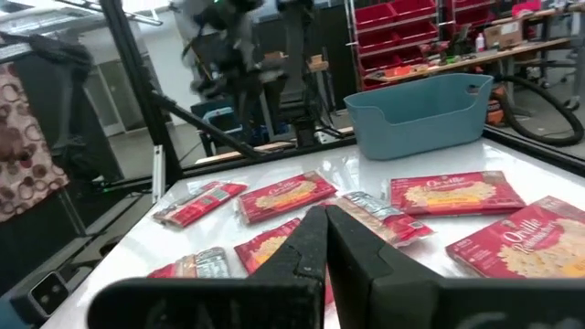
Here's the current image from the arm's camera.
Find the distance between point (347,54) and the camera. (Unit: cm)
approximately 381.4 cm
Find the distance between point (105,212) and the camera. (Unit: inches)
approximately 120.0 in
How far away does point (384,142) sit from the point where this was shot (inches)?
approximately 22.0 in
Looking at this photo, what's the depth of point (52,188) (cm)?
approximately 245.8 cm
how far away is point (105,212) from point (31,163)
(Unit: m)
approximately 0.883 m
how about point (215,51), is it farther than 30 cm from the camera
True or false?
true
